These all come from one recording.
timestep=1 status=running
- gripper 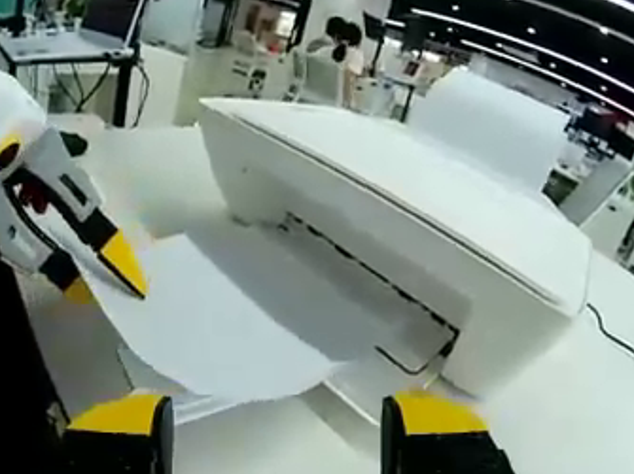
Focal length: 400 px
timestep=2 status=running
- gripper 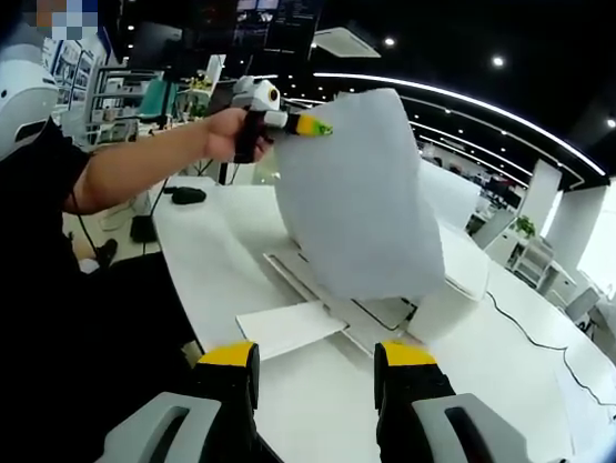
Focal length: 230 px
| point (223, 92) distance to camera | 81.6 cm |
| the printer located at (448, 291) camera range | 23.2 cm |
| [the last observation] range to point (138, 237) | 144.5 cm |
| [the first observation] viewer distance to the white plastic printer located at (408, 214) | 27.1 cm |
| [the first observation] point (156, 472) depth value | 7.3 cm |
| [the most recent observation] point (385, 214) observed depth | 29.1 cm |
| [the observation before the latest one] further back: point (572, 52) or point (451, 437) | Point (572, 52) |
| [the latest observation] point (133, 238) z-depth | 142.3 cm |
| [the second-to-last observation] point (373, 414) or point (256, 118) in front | Point (373, 414) |
